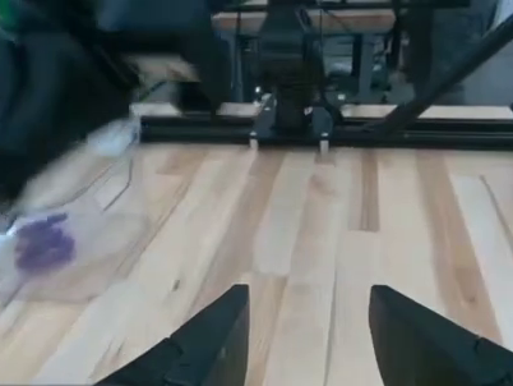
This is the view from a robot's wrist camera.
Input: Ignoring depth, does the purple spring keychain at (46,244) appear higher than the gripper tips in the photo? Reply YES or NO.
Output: YES.
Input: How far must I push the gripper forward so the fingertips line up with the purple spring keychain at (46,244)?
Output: Roughly 317mm ahead of the tips.
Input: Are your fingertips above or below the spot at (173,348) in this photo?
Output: The fingertips appear above the spot at (173,348) in the photo.
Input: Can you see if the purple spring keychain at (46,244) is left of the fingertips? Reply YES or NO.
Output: YES
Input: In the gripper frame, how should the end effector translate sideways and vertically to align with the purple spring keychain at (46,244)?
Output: It's 258mm left and 108mm down in the gripper's frame.
